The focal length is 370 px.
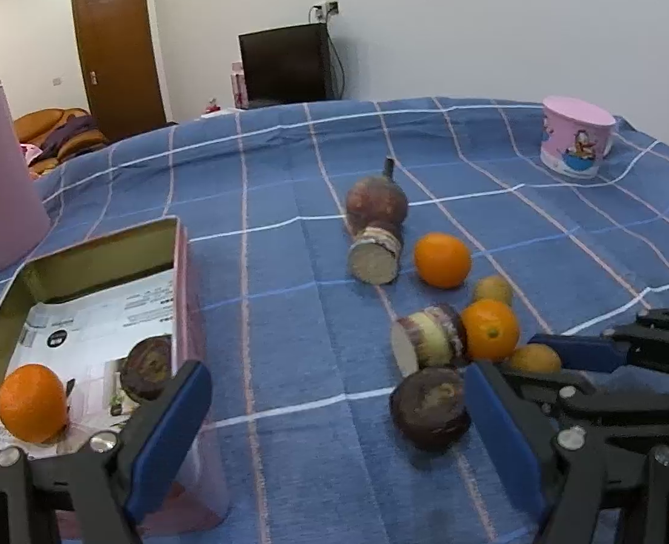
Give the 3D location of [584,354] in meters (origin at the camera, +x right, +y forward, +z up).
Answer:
(0.125, 0.152, -0.042)

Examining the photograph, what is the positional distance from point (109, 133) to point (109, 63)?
83.5 centimetres

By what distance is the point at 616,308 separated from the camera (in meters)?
0.202

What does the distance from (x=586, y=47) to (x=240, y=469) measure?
1.205 meters

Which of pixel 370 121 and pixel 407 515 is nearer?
pixel 407 515

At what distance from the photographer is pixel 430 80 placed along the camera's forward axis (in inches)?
49.35

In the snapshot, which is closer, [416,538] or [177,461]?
[177,461]

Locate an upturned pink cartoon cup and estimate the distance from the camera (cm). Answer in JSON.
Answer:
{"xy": [577, 136], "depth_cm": 35.1}

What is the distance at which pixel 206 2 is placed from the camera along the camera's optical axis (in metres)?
2.233

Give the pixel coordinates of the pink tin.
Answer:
(183, 288)

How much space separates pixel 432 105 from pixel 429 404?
42.2cm

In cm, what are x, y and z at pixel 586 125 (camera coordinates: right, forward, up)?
(29.6, 33.7, 17.1)

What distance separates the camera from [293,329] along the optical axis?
0.709 ft

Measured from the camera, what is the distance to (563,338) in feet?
0.538

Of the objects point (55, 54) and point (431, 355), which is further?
point (55, 54)

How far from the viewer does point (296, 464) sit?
0.484 ft

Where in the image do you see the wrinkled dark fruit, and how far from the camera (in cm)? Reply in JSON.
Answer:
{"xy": [429, 406], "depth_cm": 14.6}

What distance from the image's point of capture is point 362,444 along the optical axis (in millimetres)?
154

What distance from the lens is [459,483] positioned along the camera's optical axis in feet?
0.439

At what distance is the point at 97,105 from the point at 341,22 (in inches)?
129.82
